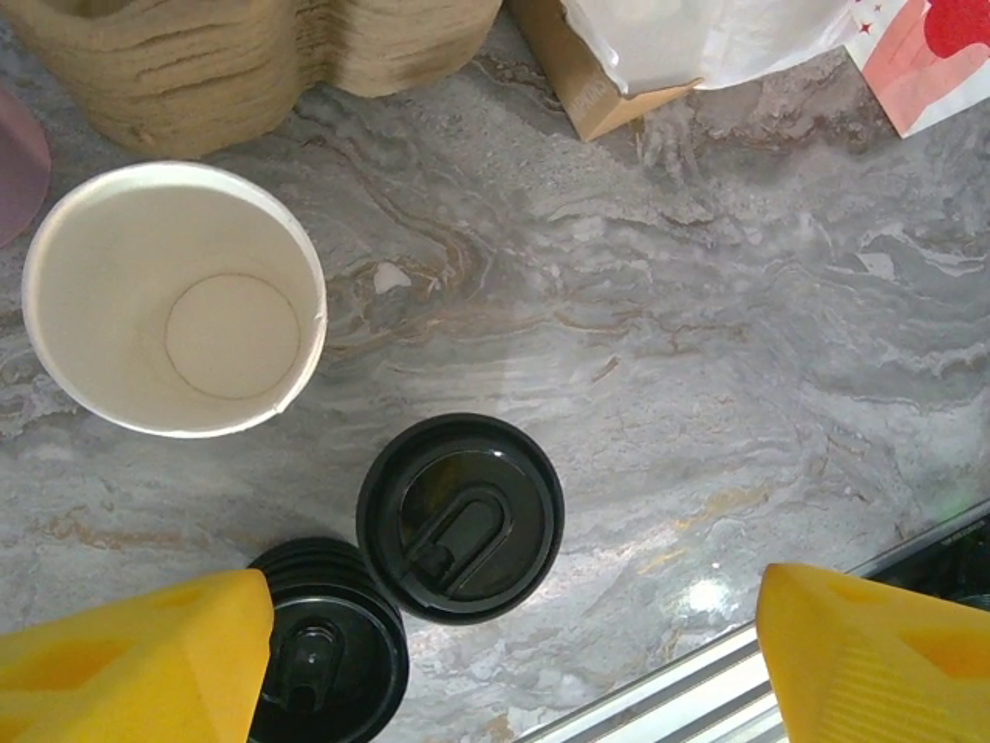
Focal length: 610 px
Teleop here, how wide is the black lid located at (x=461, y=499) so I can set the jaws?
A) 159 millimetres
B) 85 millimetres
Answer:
B
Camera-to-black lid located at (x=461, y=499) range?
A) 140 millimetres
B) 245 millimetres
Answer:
B
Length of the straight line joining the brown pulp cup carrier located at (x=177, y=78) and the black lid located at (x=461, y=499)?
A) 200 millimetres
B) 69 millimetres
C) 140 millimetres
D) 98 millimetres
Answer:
A
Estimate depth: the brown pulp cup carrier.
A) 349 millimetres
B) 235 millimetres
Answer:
B
